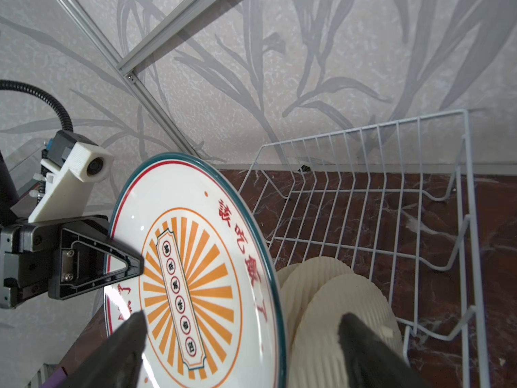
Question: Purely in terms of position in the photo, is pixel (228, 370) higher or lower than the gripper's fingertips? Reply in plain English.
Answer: In the photo, pixel (228, 370) appears lower than the gripper's fingertips.

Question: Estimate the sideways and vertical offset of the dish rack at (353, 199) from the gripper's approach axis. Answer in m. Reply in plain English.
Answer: In the tool frame, pointing the fingers straight at the dish rack at (353, 199) calls for a shift of 0.214 m to the right and 0.122 m down.

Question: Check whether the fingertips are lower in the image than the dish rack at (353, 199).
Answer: Yes.

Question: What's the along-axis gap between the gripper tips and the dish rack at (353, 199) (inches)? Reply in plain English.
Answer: Along the gripper's pointing direction, the dish rack at (353, 199) lies ahead of the fingertips by 12.9 in.

